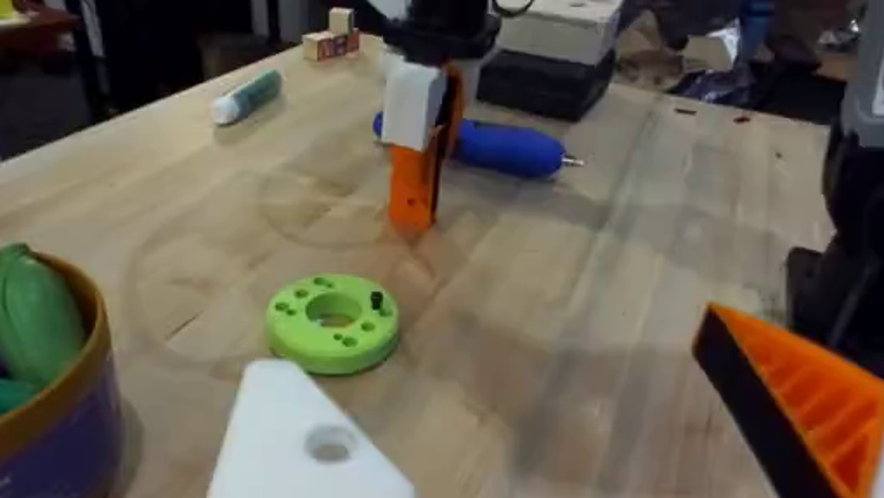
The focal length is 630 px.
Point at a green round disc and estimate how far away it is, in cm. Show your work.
Position in the image: (331, 313)
Edge pixels: (267, 324), (397, 324)
Span in the image = 397 - 267 = 130 px
Real span: about 8.4 cm
Depth = focal length * real span / span in the image = 630 * 8.4 / 130 = 40.7 cm
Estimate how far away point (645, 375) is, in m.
0.42
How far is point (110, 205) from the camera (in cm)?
55.5
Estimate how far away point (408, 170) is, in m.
0.53
